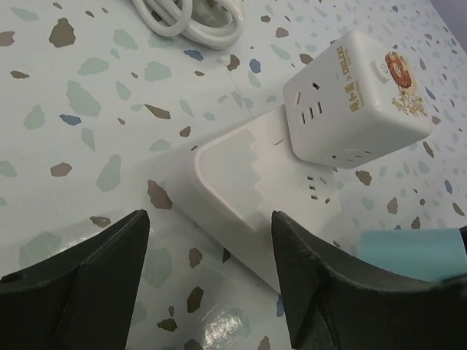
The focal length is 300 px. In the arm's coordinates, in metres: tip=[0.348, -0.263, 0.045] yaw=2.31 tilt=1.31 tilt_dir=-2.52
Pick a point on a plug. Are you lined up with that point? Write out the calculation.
Plug: pixel (355, 104)
Spot straight below the gripper: (209, 217)
Gap right in the image ≈ 0.054 m
Gap up in the image ≈ 0.047 m
Image right, in the arm's axes = (cos(yaw), sin(yaw)) = (cos(2.31), sin(2.31)) = (-0.674, 0.739)
Image up, in the arm's axes = (-sin(yaw), cos(yaw)) = (-0.739, -0.674)
Move = gap right × image right + gap up × image up = 0.054 × (-0.674, 0.739) + 0.047 × (-0.739, -0.674) = (-0.071, 0.008) m
New position = tip + move = (0.348, -0.263) + (-0.071, 0.008) = (0.277, -0.255) m
Distance to move = √((-0.071)² + 0.008²) = 0.071 m
Lined up (within 0.02 m)? 0.071 ≥ 0.02, so no
